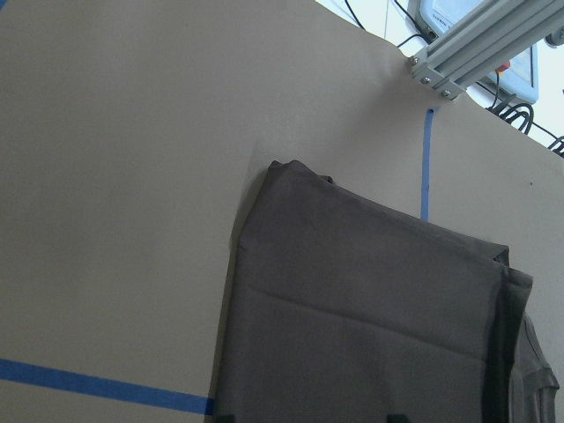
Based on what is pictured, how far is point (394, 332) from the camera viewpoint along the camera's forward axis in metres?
0.356

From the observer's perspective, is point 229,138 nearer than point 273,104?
Yes

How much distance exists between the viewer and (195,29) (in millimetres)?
353

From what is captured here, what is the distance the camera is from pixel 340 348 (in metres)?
0.326

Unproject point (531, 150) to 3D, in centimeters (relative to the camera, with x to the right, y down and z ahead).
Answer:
(34.5, -8.8, 56.6)

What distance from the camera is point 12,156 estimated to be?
0.841ft

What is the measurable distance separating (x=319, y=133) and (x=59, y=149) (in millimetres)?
218

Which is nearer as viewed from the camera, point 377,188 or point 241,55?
point 241,55

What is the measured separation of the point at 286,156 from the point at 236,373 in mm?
181

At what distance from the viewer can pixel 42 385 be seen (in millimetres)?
228

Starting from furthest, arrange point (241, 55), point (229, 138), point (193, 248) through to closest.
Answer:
point (241, 55), point (229, 138), point (193, 248)

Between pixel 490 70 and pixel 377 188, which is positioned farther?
pixel 490 70

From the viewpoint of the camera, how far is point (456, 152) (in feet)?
1.569

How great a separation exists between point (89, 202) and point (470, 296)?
1.183ft

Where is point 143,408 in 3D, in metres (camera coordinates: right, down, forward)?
(-0.084, 0.118, 0.248)

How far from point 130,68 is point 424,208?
0.997 ft

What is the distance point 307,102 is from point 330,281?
17.0 centimetres

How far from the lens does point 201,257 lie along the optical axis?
29.5 centimetres

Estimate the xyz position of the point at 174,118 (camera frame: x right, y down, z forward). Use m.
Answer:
(-0.083, -0.074, 0.319)

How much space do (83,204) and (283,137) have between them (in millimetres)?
173

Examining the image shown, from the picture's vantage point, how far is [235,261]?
0.306 meters

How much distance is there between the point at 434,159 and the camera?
1.491ft

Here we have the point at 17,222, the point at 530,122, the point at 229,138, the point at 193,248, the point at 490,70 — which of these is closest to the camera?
the point at 17,222
